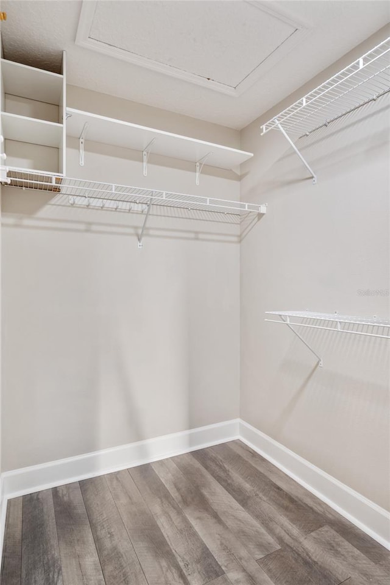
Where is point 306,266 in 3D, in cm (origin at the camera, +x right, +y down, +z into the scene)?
(67, -16, 204)

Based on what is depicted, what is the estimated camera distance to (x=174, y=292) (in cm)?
239

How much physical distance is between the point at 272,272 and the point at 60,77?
5.48ft

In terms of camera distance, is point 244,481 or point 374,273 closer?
point 374,273

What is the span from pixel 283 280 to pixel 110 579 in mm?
1777

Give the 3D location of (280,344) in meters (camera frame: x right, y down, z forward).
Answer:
(0.57, 0.35, 2.25)

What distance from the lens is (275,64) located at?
183 centimetres

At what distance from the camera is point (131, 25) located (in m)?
1.55

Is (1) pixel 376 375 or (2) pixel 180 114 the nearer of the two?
(1) pixel 376 375

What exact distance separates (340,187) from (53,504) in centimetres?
231

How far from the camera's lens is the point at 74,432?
2059mm

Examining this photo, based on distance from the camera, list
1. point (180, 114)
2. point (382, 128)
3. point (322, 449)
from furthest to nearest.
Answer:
point (180, 114) > point (322, 449) > point (382, 128)

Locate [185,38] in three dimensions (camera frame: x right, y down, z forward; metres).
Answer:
(-0.05, -1.22, 1.62)

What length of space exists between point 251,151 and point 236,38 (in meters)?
0.93

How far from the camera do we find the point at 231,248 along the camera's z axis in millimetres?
2637

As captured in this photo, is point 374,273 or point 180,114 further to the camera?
point 180,114

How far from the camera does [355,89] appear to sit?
5.64ft

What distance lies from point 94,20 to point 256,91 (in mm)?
1012

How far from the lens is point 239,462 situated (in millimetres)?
2266

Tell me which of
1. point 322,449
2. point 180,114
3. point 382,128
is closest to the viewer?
point 382,128

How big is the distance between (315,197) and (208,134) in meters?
1.01

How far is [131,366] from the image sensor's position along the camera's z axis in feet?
7.33

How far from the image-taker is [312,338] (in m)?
1.98
